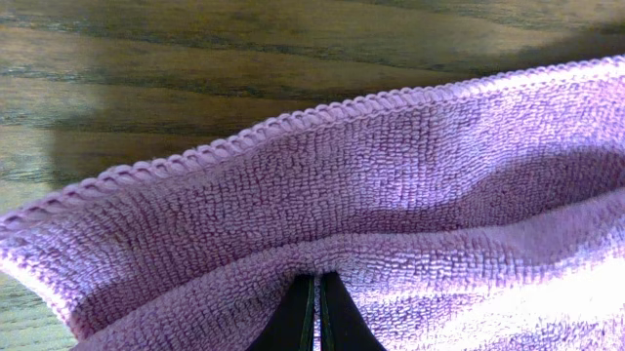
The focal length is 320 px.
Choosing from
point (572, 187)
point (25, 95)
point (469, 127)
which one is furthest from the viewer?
point (572, 187)

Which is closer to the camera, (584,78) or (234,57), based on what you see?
(234,57)

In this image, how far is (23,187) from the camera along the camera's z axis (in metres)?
0.069

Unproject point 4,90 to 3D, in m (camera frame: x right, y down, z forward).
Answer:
(-0.061, -0.017, 0.062)

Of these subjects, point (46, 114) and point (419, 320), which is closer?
point (46, 114)

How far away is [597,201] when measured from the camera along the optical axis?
0.104 metres

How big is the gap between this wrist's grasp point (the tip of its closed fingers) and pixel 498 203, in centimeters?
6.6

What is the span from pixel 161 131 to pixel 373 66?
5.2 centimetres

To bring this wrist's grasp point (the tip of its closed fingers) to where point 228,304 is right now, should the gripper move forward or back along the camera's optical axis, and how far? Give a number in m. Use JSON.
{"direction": "back", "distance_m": 0.017}

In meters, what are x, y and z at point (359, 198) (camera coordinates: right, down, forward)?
(0.012, 0.006, 0.088)

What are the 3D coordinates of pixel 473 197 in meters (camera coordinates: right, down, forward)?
(0.049, 0.007, 0.099)

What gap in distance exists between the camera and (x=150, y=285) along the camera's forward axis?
0.259ft

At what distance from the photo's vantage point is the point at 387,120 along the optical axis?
81mm

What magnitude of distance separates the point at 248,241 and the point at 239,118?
32mm

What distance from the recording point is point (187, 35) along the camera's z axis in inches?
2.59

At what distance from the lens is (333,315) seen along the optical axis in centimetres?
6.6

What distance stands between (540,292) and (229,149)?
0.381 feet

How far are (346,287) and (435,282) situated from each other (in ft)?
0.086

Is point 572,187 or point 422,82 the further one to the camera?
point 572,187

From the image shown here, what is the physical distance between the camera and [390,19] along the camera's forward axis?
74 mm

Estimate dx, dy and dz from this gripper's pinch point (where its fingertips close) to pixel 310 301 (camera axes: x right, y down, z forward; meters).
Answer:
(0.000, -0.004, -0.021)

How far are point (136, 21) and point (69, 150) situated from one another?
3.2cm

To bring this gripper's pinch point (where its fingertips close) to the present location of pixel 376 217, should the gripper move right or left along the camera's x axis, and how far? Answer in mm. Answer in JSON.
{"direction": "right", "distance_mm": 19}

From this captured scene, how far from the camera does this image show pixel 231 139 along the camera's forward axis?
2.91 inches

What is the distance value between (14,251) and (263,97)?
63 millimetres

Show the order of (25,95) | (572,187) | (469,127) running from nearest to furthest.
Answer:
(25,95), (469,127), (572,187)

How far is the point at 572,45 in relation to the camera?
8.8cm
